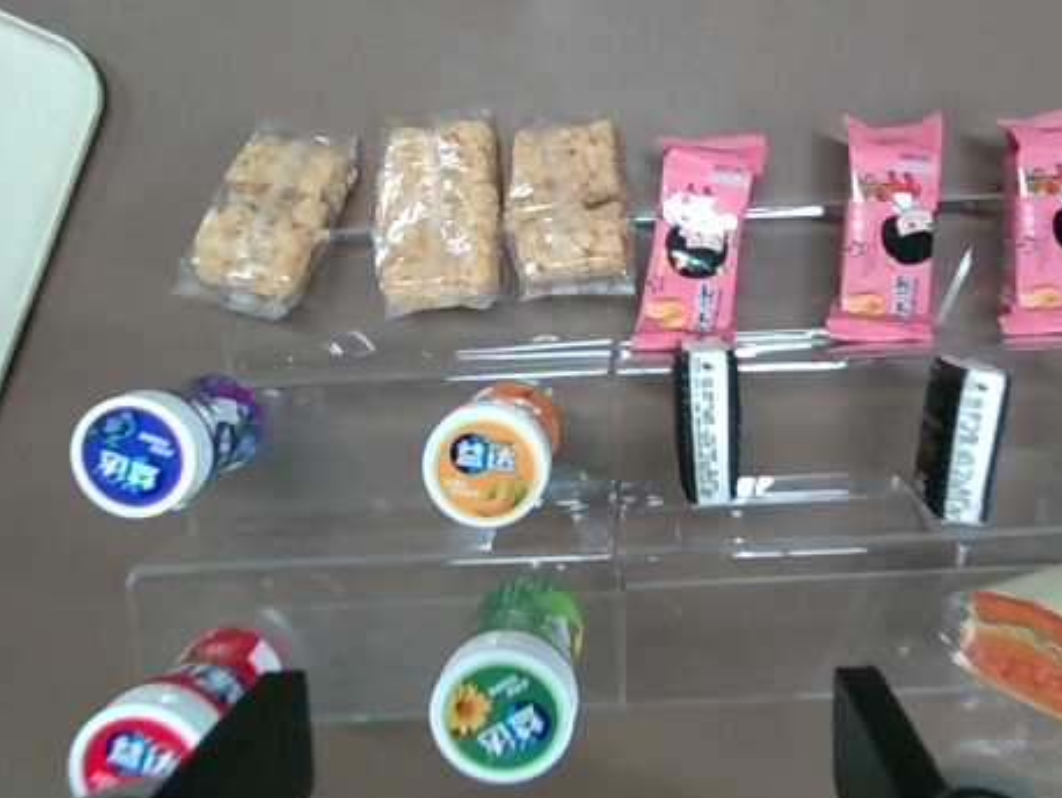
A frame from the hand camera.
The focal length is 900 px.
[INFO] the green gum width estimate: 0.053 metres
